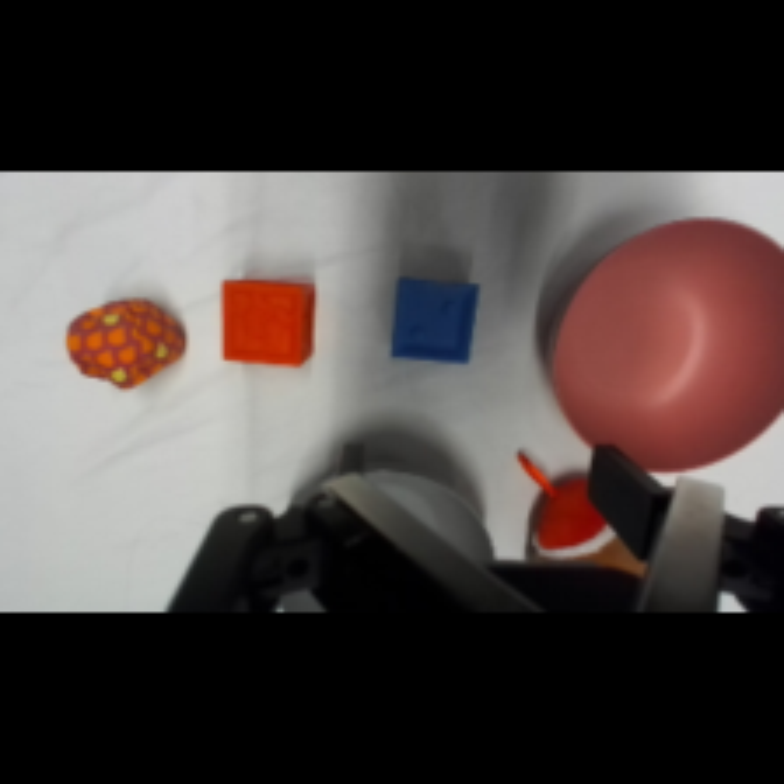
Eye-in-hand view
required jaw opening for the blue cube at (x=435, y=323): 54 mm
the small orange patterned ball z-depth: 296 mm
